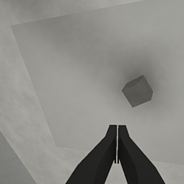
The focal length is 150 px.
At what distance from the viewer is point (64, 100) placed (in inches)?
15.80

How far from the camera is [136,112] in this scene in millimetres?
322

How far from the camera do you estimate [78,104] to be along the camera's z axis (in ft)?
1.272

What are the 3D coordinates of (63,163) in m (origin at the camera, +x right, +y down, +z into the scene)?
(-0.086, 0.236, 0.528)

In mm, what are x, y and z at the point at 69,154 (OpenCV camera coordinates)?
(-64, 194, 493)

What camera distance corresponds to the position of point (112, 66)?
0.304 meters

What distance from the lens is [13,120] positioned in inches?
21.11

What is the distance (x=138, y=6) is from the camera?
23.9 cm

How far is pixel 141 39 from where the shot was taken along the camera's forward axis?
0.257 metres

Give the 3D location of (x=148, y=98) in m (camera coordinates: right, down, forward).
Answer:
(0.100, 0.011, 0.255)

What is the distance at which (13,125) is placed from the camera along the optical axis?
0.552 metres

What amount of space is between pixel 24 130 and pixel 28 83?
0.187 meters

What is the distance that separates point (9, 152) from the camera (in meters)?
2.282
